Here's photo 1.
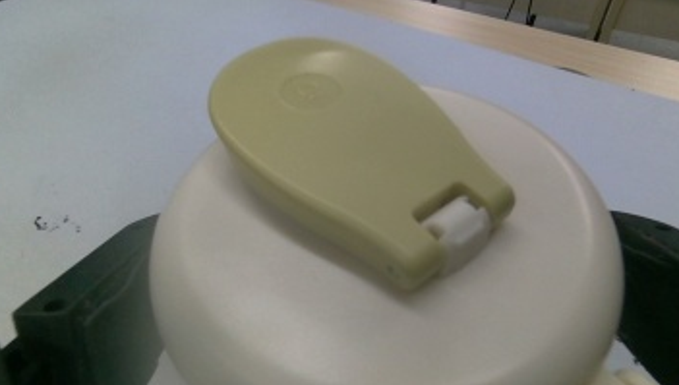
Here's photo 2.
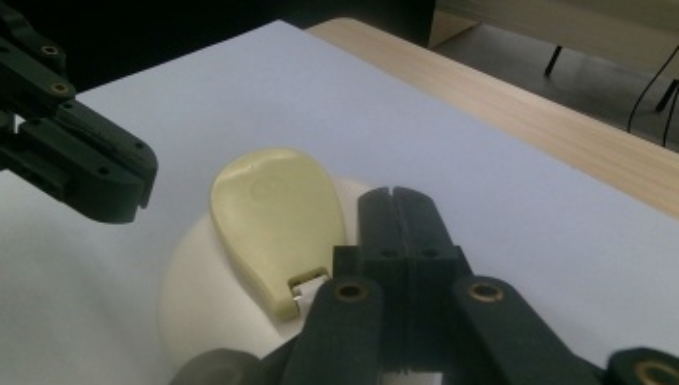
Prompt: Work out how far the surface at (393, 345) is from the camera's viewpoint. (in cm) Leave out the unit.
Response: 8.1

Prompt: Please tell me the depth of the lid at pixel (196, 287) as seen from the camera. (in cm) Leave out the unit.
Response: 10.9

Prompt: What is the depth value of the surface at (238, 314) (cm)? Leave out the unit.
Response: 10.2

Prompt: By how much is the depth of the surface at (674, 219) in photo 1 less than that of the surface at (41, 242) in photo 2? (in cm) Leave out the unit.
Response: 8.3

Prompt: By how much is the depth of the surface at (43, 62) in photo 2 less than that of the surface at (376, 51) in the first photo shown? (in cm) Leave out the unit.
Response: 18.0

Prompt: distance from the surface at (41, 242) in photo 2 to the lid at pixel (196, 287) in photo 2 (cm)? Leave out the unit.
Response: 24.2

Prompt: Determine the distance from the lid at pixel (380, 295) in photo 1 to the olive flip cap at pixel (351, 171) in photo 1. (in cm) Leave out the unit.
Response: 1.7

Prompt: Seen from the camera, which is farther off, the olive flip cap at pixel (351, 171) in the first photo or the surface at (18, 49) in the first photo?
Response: surface at (18, 49) in the first photo

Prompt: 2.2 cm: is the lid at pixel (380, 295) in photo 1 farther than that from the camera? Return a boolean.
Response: true

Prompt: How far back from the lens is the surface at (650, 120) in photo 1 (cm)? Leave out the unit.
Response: 26.1

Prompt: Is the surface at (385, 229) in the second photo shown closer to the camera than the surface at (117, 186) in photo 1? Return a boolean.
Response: true

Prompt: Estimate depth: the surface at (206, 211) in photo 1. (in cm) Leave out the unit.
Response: 6.8

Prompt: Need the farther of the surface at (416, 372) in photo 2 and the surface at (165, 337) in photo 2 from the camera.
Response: surface at (165, 337) in photo 2

